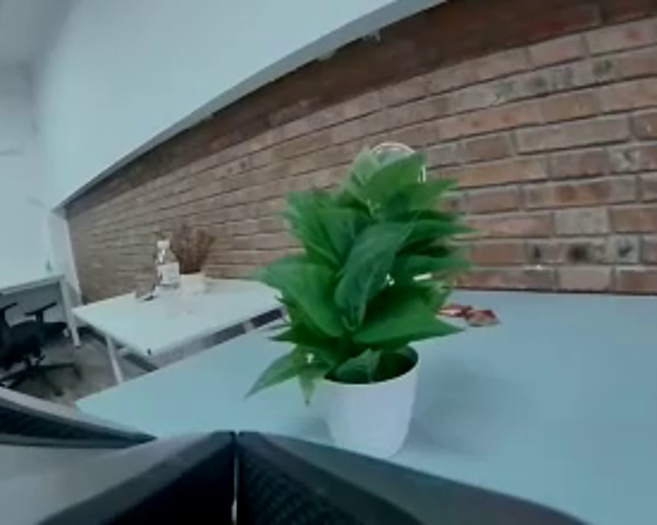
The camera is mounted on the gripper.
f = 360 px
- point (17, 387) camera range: 181.7 cm
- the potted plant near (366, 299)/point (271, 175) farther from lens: point (271, 175)
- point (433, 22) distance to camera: 76.4 cm
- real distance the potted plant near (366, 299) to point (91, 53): 219.8 cm
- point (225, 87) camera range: 101.7 cm
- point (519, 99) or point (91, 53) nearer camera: point (519, 99)
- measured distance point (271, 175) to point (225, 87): 32.0 cm
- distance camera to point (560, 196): 71.0 cm
